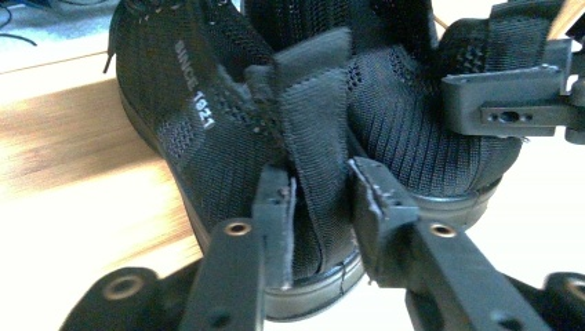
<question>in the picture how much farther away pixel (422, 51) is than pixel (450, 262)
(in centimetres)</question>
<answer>10.2</answer>
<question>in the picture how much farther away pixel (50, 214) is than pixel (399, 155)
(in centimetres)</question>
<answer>2.3</answer>
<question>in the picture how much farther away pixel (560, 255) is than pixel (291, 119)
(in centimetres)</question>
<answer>11.0</answer>
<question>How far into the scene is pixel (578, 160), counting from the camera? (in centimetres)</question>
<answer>23.6</answer>
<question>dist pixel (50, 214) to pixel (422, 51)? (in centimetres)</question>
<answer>22.9</answer>
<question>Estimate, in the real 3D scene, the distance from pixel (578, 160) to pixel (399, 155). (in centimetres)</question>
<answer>19.4</answer>
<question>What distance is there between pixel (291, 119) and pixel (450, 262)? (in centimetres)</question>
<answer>4.9</answer>
